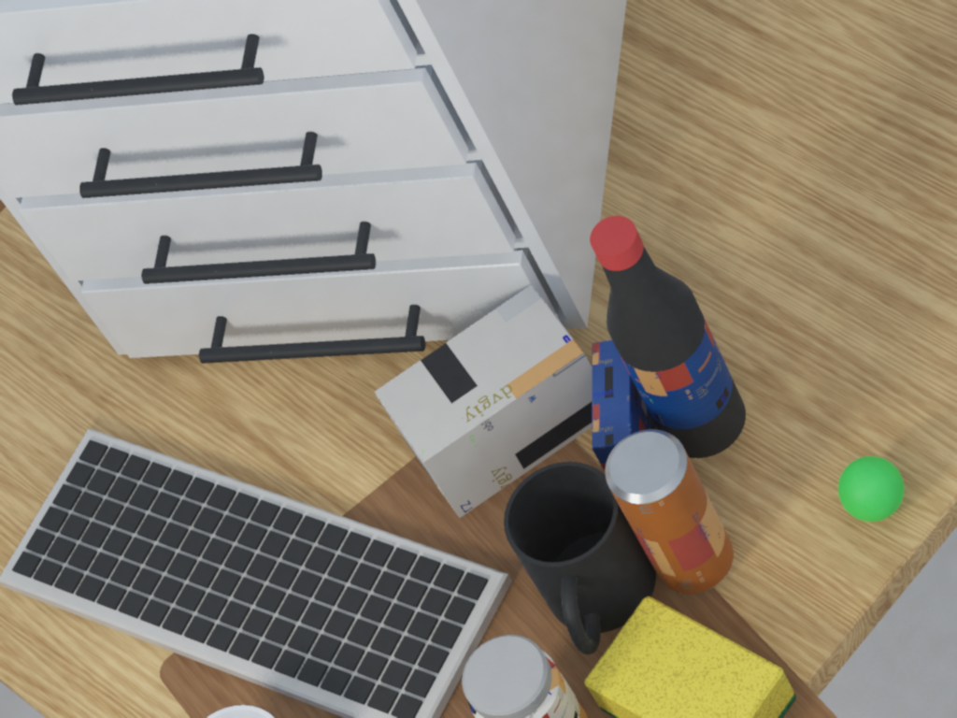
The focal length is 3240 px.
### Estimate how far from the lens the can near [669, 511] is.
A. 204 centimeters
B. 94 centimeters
A

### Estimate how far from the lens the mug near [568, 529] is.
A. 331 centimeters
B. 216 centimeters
B

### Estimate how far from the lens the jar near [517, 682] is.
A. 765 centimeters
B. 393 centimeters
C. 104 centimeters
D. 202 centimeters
D

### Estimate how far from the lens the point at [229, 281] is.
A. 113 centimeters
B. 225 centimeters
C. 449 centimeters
B

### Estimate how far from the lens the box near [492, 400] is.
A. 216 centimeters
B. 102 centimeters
A

